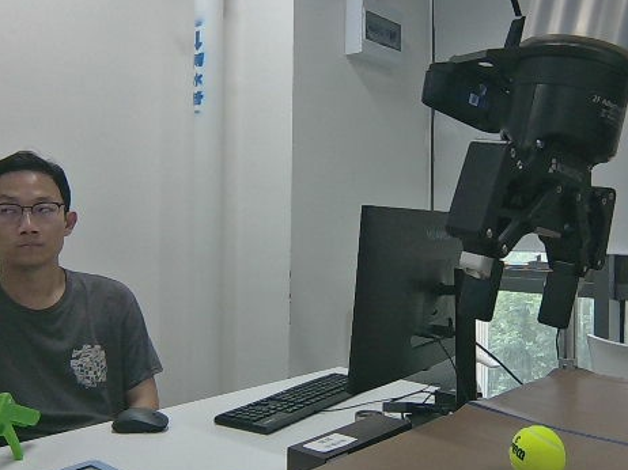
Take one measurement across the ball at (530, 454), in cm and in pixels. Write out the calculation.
True size ≈ 6.7 cm
Edge pixels: (509, 454), (564, 454)
Size in the image = 564 - 509 = 55 px
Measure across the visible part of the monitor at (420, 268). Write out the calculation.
True size ≈ 31.6 cm
Edge pixels: (412, 374), (425, 210)
Size in the image = √((425 - 412)² + (374 - 210)²) = 165 px
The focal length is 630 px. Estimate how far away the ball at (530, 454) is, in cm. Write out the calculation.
Depth = focal length × true size / size in the image = 630 × 6.7 / 55 = 76.7 cm
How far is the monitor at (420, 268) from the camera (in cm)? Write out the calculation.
Depth = focal length × true size / size in the image = 630 × 31.6 / 165 = 120.7 cm
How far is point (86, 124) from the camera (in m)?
2.371
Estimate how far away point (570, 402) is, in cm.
112.4
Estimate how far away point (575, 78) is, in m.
0.382
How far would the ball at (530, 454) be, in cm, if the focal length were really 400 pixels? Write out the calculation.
Depth = focal length × true size / size in the image = 400 × 6.7 / 55 = 48.7 cm
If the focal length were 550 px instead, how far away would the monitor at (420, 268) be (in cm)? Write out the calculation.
Depth = focal length × true size / size in the image = 550 × 31.6 / 165 = 105.3 cm
